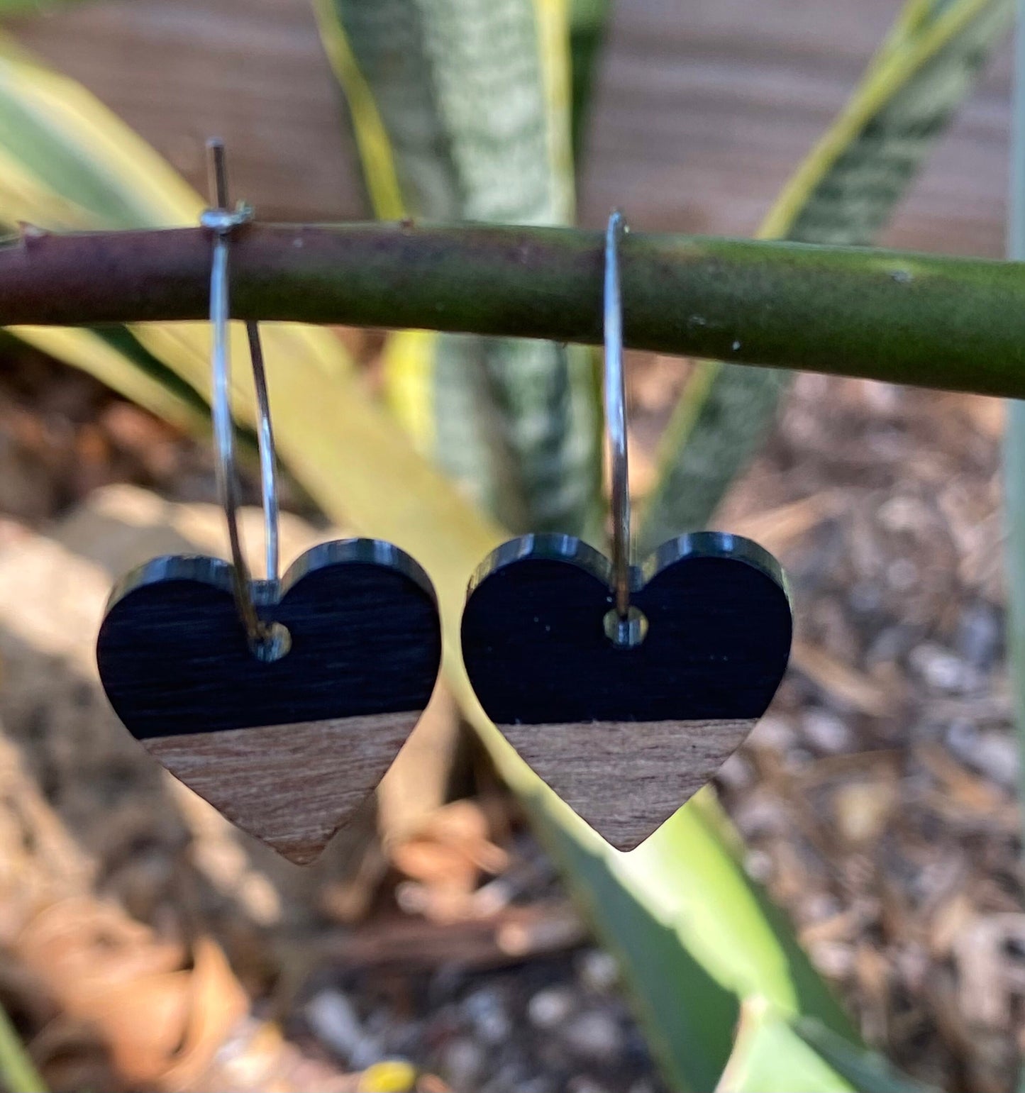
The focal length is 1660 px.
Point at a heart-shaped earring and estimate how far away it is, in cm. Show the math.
Position in the image: (271, 645)
Opposite edges: (211, 142), (304, 858)
Apparent span = √((304 − 211)² + (858 − 142)²) = 722 px
True span ≈ 3.7 cm
Depth = focal length × true span ÷ apparent span = 1660 × 3.7 ÷ 722 = 8.5 cm
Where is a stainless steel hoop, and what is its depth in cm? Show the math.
Position in the image: (222, 415)
Opposite edges: (213, 140), (261, 656)
Apparent span = √((261 − 213)² + (656 − 140)²) = 518 px
True span ≈ 2.5 cm
Depth = focal length × true span ÷ apparent span = 1660 × 2.5 ÷ 518 = 8.0 cm
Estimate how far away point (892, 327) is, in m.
0.077
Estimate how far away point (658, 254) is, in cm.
7.8
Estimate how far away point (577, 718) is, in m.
0.086
